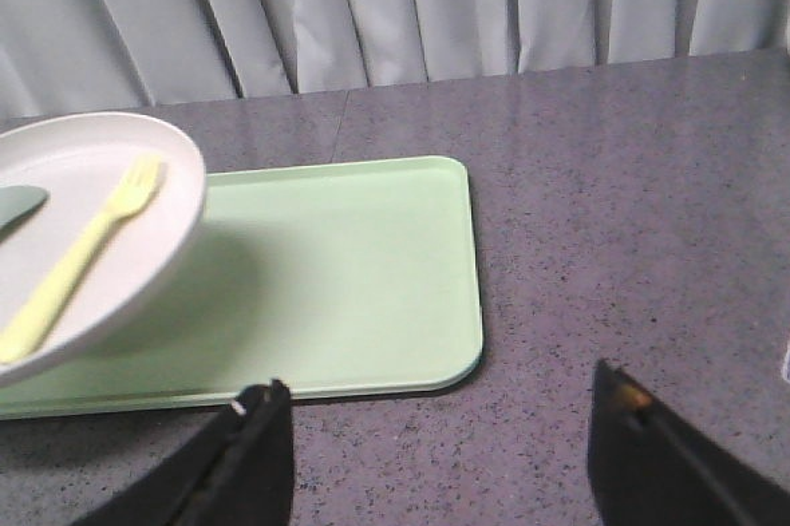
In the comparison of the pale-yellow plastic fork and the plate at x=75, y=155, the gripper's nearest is the pale-yellow plastic fork.
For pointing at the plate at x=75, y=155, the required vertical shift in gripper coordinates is down.
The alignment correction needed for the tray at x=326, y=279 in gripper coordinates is 7.6 cm to the left and 11.7 cm down.
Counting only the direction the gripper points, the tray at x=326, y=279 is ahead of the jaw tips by 33.7 cm.
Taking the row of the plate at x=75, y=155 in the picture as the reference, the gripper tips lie below it.
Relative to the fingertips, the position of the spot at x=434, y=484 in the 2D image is lower.
